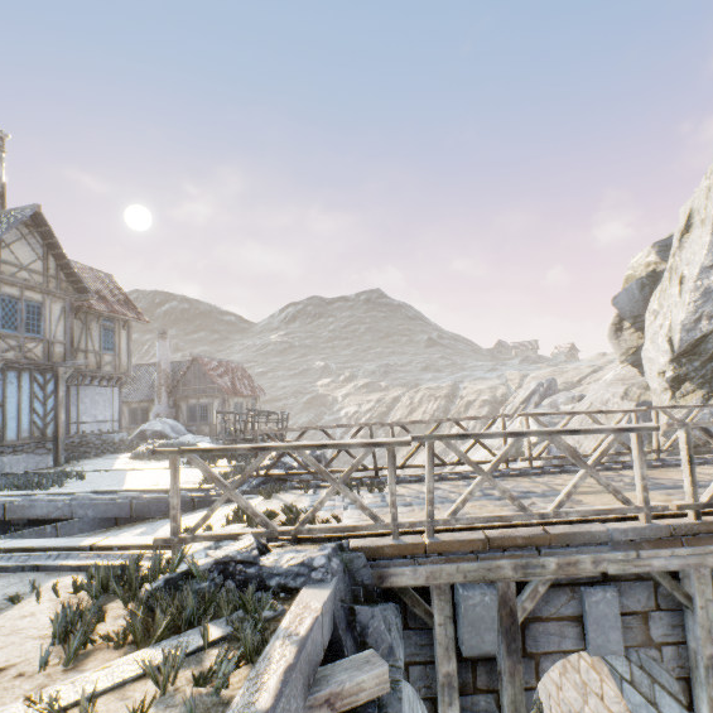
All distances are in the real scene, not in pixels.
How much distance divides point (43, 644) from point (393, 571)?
3.14m

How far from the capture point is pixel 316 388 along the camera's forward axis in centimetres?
7814

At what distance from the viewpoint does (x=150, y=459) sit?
16100 mm

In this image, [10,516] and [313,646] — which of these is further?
[10,516]

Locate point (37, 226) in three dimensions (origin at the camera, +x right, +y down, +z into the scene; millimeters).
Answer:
(-12544, -5043, 16187)

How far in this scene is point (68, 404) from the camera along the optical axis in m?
18.6

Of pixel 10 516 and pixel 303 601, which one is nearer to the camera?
pixel 303 601

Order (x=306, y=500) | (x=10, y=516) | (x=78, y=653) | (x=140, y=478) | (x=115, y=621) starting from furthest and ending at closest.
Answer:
(x=140, y=478), (x=10, y=516), (x=306, y=500), (x=115, y=621), (x=78, y=653)

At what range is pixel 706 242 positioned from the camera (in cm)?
1796

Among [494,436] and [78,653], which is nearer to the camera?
[78,653]

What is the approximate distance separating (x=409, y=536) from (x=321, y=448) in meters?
1.47

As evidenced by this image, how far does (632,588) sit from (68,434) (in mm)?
21451

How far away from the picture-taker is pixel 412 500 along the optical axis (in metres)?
6.72

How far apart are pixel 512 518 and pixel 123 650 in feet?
13.0

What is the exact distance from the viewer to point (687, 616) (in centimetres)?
460

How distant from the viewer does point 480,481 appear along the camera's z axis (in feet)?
15.4

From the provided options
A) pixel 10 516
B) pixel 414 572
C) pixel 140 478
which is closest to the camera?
pixel 414 572

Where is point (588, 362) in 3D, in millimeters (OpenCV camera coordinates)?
(40995, 1377, 71055)

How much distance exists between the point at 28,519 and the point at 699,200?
29732 mm

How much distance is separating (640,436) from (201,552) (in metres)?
5.25

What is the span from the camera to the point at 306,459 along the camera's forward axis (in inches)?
183

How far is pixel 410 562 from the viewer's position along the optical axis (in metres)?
4.48

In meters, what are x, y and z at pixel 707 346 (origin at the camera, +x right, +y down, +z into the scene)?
(15.54, -0.38, 17.83)
